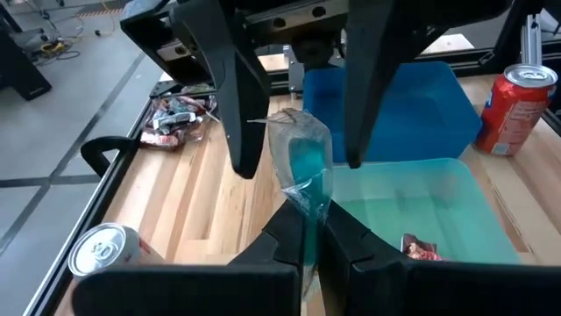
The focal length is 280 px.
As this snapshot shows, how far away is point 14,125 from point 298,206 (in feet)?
10.771

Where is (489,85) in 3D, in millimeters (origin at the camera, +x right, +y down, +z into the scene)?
(407, -147, 552)

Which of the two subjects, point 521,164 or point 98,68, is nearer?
point 521,164

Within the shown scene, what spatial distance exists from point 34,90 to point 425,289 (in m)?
3.648

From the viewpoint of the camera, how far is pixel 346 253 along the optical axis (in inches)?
2.54

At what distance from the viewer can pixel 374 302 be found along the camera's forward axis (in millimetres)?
51

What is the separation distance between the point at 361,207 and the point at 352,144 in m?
0.327

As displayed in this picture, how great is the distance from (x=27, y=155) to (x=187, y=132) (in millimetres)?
2303

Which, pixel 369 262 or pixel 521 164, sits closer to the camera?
pixel 369 262

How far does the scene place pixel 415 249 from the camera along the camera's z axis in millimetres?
323

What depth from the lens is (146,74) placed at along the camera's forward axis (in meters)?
2.731

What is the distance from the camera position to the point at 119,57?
10.077 ft

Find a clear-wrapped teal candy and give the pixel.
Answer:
(301, 167)

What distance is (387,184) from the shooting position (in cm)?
40.3

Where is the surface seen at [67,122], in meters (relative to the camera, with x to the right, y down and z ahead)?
(-1.778, -0.316, 2.331)

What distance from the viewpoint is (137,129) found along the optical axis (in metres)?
0.572

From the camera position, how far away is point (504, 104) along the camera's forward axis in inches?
14.77

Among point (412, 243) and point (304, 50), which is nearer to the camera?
point (304, 50)
